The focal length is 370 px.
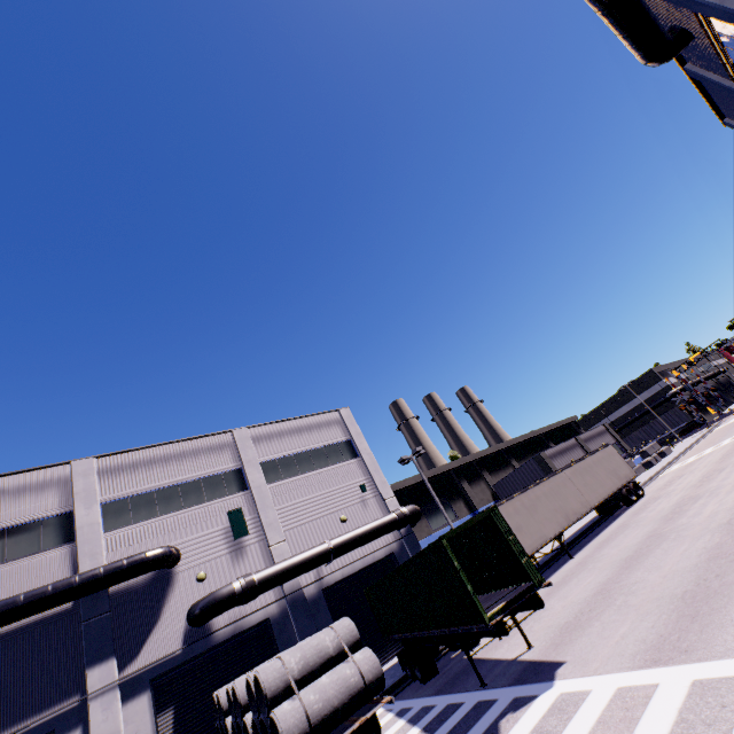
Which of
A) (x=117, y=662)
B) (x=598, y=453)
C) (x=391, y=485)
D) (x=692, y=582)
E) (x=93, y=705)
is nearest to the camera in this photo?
(x=692, y=582)

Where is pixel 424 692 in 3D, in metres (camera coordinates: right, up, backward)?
(1.95, -10.96, -12.37)

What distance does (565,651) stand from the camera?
30.4 ft

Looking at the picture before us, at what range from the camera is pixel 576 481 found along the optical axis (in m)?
23.5

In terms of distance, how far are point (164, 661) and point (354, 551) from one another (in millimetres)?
10113

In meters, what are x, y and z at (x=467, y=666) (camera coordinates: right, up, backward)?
(3.39, -10.13, -12.39)

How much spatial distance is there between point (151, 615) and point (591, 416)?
7382cm

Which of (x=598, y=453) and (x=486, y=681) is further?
(x=598, y=453)

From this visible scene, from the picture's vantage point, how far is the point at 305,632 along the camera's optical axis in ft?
58.7

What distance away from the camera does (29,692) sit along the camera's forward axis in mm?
13422

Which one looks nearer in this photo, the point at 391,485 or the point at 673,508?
the point at 673,508

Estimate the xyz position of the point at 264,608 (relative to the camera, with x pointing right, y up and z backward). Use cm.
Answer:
(-504, -1185, -1802)

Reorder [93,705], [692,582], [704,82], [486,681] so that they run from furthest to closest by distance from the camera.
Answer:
1. [704,82]
2. [93,705]
3. [486,681]
4. [692,582]

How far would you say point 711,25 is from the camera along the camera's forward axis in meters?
12.3

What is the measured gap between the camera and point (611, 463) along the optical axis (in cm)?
2647

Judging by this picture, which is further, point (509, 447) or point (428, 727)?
point (509, 447)

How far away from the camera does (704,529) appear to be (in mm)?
12188

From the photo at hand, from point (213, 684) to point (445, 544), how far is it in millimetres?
13951

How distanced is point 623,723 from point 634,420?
7034 cm

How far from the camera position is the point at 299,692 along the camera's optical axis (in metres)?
7.56

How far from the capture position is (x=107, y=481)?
1883 cm

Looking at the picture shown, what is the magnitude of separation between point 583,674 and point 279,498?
1725 cm

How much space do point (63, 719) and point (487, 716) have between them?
1542 cm
